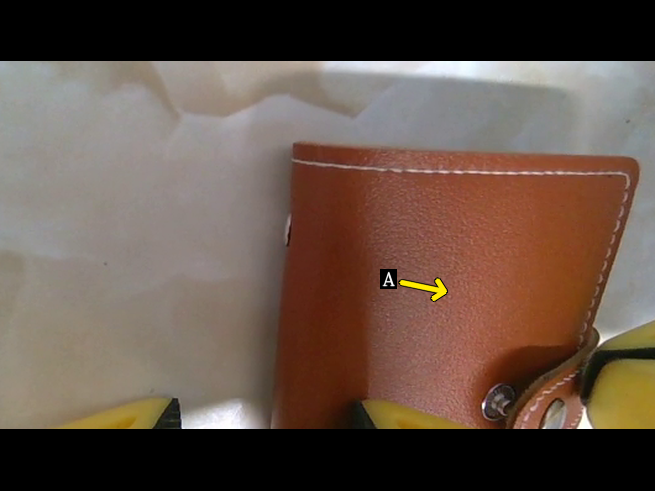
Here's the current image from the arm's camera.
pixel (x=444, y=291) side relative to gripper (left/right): right
